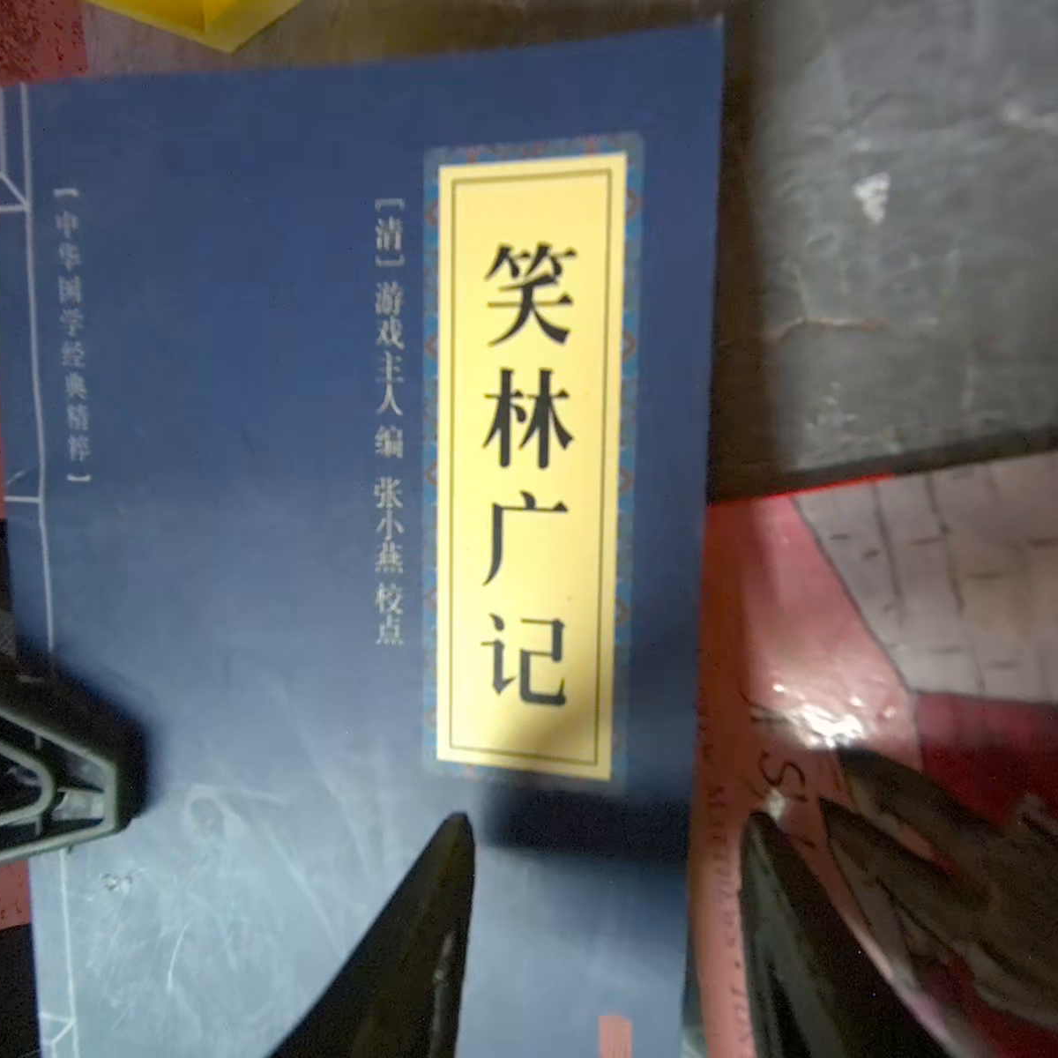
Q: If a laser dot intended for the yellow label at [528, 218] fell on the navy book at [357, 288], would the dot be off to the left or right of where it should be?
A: Left.
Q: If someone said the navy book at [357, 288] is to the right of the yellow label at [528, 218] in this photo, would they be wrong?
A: Yes.
